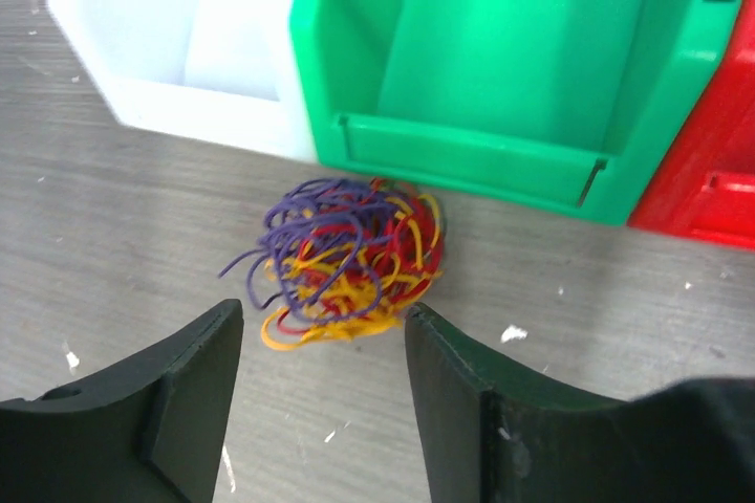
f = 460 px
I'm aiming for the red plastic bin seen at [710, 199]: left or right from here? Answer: Right.
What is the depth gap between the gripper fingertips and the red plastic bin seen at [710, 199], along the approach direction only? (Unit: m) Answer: Roughly 0.019 meters.
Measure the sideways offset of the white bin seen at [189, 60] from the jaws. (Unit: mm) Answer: Left: 77 millimeters.
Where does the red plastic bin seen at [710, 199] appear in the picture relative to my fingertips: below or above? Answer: Above.
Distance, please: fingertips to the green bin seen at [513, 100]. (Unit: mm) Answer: Roughly 128 millimeters.
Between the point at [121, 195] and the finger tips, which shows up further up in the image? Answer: The point at [121, 195].
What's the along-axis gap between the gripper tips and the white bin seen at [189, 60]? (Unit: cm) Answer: Roughly 17.2 centimeters.
